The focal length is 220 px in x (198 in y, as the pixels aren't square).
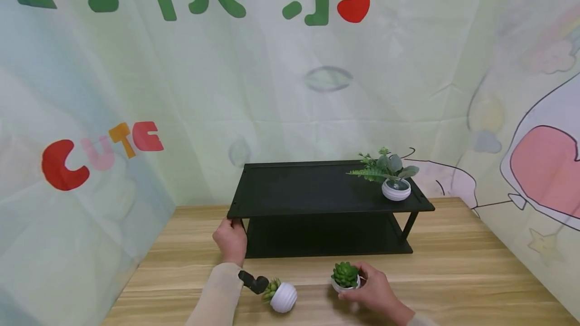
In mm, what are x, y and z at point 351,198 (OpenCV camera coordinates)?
(131, 97, 555)

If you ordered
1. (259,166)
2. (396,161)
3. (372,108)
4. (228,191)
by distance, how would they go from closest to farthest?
1. (396,161)
2. (372,108)
3. (259,166)
4. (228,191)

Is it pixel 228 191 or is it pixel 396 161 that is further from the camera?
pixel 228 191

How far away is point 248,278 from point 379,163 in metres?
0.39

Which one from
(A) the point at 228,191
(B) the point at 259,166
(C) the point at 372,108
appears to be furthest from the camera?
(A) the point at 228,191

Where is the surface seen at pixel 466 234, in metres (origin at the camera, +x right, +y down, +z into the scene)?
(0.484, 0.227, 0.638)

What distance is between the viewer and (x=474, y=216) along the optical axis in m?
0.69

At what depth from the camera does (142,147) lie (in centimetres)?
60.3

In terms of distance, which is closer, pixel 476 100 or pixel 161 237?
pixel 476 100

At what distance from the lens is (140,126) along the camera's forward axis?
22.84 inches

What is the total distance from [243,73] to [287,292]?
547 millimetres

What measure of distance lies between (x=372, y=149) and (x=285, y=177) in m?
0.27

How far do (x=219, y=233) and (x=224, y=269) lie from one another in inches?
3.15

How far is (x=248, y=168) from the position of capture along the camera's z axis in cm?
63.8

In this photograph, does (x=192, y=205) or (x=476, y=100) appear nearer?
(x=476, y=100)

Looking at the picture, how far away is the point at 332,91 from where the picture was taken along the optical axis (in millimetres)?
555

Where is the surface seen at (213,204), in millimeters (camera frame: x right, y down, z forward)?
(-287, 156, 748)

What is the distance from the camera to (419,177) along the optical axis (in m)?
0.73

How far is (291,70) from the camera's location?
52.0 centimetres

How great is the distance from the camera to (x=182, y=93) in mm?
535

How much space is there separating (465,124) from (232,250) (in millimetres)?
710

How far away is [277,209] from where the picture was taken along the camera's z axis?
0.53 metres

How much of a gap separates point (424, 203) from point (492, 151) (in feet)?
1.01
